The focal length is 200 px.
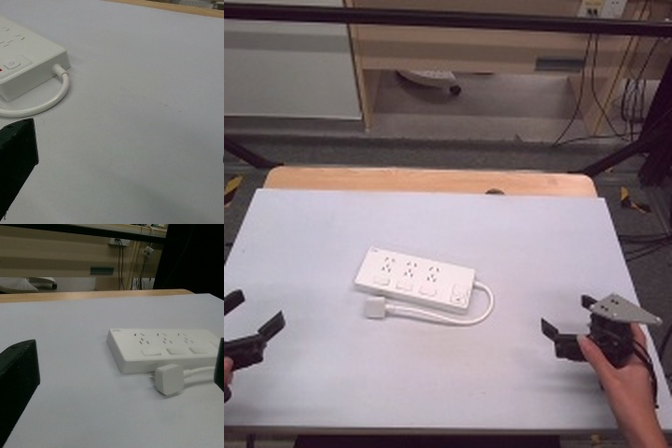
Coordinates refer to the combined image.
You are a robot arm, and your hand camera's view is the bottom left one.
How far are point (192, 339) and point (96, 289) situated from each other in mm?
2008

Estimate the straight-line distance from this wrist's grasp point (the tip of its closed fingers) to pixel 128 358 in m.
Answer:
0.176

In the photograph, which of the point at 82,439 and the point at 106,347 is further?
the point at 106,347

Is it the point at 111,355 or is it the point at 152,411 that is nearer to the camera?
the point at 152,411

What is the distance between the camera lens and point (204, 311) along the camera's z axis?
0.577 m

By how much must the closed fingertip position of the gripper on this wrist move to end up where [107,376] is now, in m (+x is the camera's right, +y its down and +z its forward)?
(-0.012, 0.049, 0.170)

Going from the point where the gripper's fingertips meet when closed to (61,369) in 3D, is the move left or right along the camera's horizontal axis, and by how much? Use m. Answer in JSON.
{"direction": "left", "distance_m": 0.075}

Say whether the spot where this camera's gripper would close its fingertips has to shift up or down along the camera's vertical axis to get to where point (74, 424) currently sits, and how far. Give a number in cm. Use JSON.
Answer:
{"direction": "down", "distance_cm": 8.6}

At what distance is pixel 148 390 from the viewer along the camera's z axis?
0.275m

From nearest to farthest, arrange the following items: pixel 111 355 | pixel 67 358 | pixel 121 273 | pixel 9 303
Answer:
pixel 67 358, pixel 111 355, pixel 9 303, pixel 121 273

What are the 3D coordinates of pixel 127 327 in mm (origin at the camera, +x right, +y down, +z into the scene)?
(31, -18, 416)

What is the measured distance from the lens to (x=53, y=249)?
1375mm

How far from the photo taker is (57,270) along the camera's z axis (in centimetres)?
147.1

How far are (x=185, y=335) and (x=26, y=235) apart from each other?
127.4cm

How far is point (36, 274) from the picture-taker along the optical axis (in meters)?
1.419

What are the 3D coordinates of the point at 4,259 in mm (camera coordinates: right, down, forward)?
(-691, -494, 1267)

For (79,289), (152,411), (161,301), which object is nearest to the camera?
(152,411)

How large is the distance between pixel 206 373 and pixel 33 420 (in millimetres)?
266

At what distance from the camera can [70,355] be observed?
30.8 cm

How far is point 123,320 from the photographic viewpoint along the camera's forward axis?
437 mm

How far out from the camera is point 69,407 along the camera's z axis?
9.02 inches

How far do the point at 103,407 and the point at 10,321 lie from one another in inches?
9.24

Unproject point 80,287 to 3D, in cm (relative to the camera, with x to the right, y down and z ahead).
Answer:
(-35.4, -55.2, 227.4)

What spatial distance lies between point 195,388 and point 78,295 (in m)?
0.391

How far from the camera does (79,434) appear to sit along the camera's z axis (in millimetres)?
205

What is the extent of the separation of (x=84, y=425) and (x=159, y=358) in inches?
5.79

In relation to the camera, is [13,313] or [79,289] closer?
[13,313]
